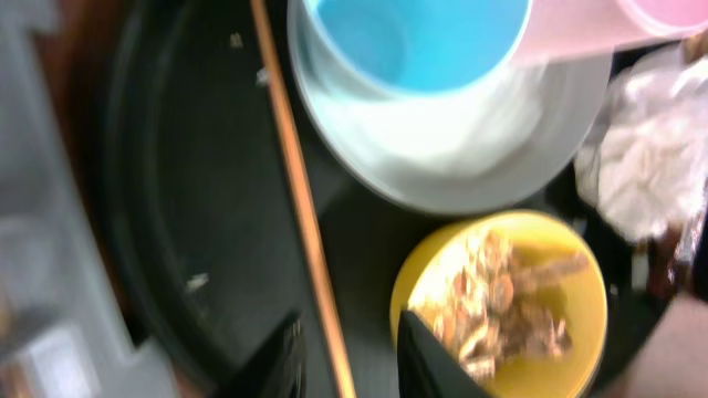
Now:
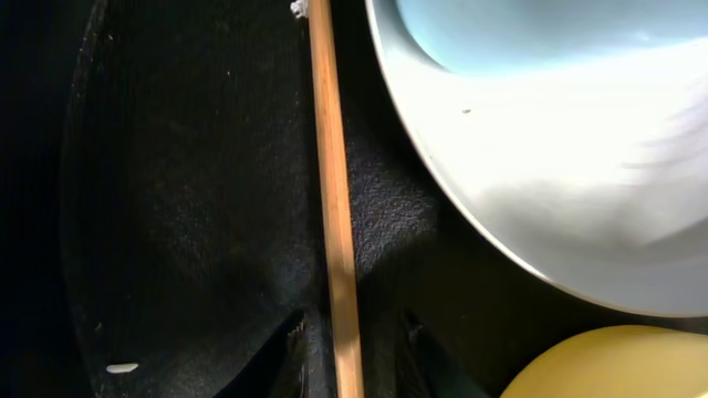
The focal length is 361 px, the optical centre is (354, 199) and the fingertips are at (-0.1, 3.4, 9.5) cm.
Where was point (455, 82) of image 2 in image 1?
[344, 105]
